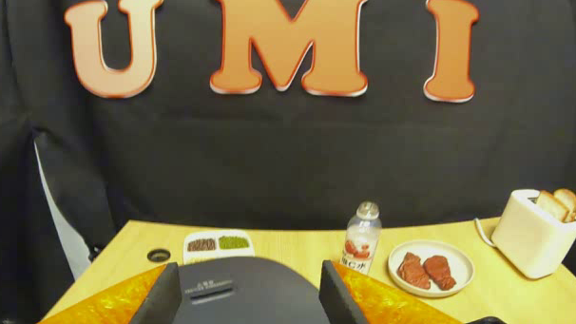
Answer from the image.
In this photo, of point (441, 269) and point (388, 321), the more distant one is point (441, 269).
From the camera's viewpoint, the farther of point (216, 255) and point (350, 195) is point (350, 195).
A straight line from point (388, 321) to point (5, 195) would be 95.4cm long.
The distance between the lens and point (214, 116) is 68.1cm.
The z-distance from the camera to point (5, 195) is 57.4cm.
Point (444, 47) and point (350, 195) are 47.5cm apart.
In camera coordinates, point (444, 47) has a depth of 61.0cm.
